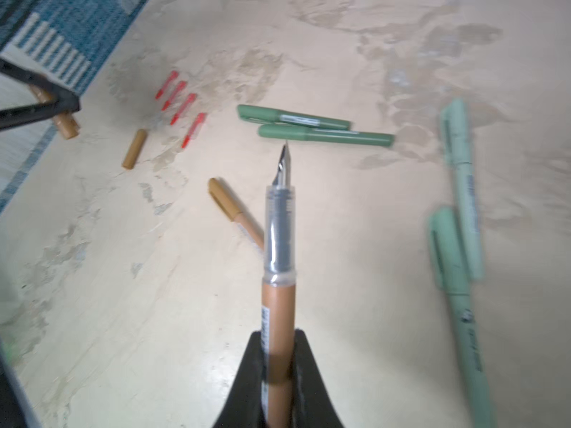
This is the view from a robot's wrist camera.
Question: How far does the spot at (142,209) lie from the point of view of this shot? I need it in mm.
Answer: ~302 millimetres

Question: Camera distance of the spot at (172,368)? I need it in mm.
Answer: ~222 millimetres

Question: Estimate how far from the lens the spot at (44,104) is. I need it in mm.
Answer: ~203 millimetres

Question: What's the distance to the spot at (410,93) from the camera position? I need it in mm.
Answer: ~234 millimetres

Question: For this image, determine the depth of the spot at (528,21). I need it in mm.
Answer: ~220 millimetres

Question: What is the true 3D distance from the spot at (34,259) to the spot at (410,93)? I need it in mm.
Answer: ~532 millimetres

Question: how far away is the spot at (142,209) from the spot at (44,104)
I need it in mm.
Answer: ~134 millimetres

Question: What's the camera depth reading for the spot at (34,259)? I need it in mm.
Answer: ~344 millimetres

